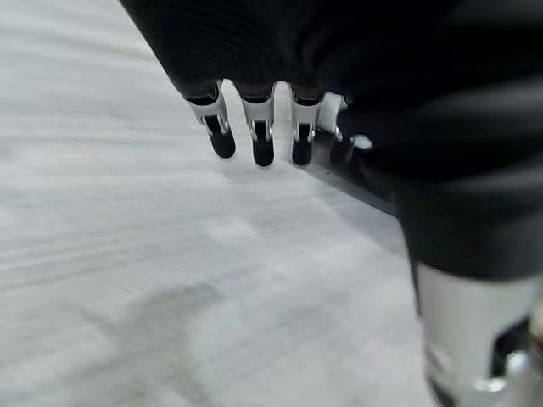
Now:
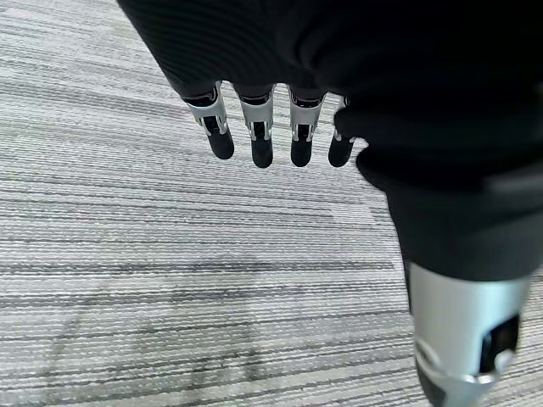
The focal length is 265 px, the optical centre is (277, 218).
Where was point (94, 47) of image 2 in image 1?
out of view
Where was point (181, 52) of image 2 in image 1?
on the gripper
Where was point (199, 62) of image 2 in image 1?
on the gripper
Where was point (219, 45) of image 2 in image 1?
on the gripper
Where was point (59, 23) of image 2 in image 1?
out of view
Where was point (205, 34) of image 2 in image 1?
on the gripper
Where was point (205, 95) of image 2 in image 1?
on the gripper
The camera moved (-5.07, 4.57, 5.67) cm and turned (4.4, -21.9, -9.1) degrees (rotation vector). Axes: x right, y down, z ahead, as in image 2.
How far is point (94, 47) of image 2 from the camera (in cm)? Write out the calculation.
In image 1: out of view, so can't triangulate
Depth ~ 47.1 cm
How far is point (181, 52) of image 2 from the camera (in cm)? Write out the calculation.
In image 1: it moves with the camera, so can't triangulate
Depth ~ 7.8 cm
